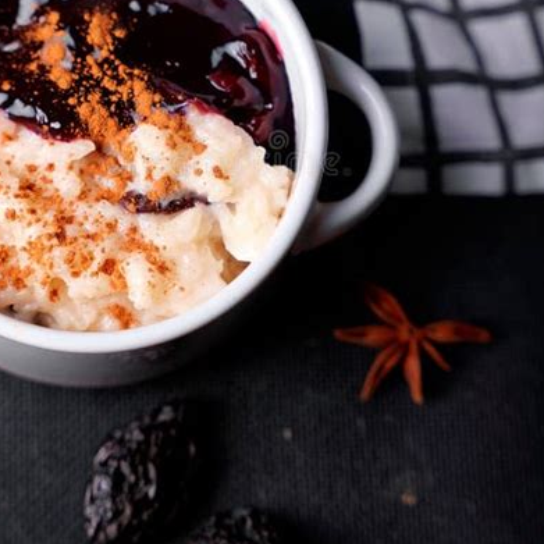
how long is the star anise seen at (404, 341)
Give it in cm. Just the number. 3.3
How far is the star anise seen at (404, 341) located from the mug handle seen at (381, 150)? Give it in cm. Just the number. 5.3
